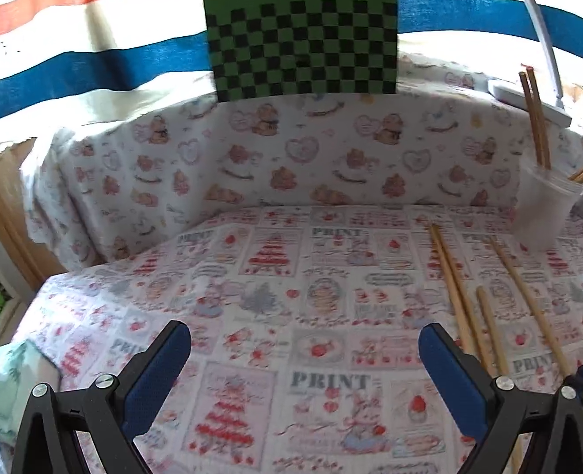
1. Find the depth of the spot at pixel (273, 132). Reply in plain English.
27.7 centimetres from the camera.
2. What distance separates the spot at pixel (428, 174) from the spot at pixel (273, 132)? Reply in plain English.
approx 18.7 centimetres
3. Can you see whether the spot at pixel (169, 410) or the spot at pixel (405, 316) is farther from the camera? Reply in plain English.
My answer is the spot at pixel (405, 316).
4. Which one's further back, the spot at pixel (355, 260) or the spot at pixel (83, 231)? Reply in plain English.
The spot at pixel (83, 231) is farther.
5. dist the spot at pixel (405, 316) to the spot at pixel (169, 410)? Reply in plain English.
roughly 19.6 centimetres
